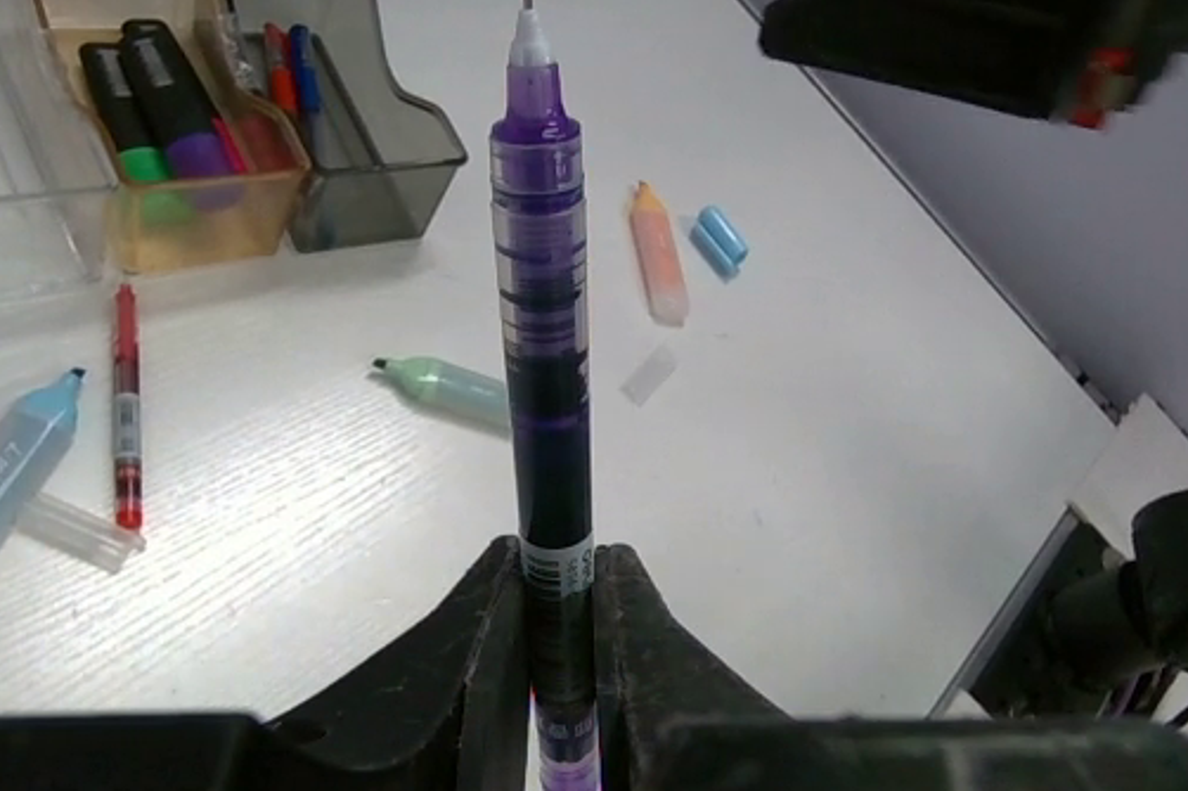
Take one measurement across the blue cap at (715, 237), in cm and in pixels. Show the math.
Physical size ~ 4.4 cm
Opposite edges: (697, 215), (740, 269)
Apparent size = sqrt((740 - 697)**2 + (269 - 215)**2) = 69 px
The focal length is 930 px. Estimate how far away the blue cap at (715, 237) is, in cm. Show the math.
Depth = focal length * physical size / apparent size = 930 * 4.4 / 69 = 59.3 cm
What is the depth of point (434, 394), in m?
0.448
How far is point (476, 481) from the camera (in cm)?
44.6
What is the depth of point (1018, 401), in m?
0.684
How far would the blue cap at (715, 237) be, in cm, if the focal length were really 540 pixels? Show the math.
Depth = focal length * physical size / apparent size = 540 * 4.4 / 69 = 34.4 cm
